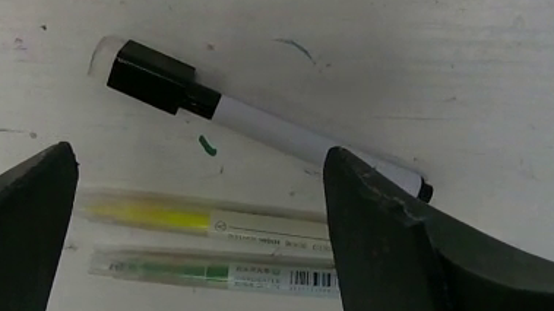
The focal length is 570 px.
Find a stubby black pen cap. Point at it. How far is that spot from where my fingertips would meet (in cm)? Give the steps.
Where the fingertips would meet: pixel (198, 158), depth ≈ 14.9 cm
Stubby black pen cap: pixel (145, 75), depth ≈ 17.2 cm
Forward = object depth − fingertip depth = 17.2 − 14.9 = 2.3 cm
Right of the fingertips ≈ -1.7 cm
Down from the fingertips ≈ -2.2 cm
Distance = √(forward² + right² + down²) = √(2.3² + (-1.7)² + (-2.2)²) = 3.6 cm
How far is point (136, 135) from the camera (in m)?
0.19
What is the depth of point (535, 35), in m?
0.16
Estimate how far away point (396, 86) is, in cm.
16.9
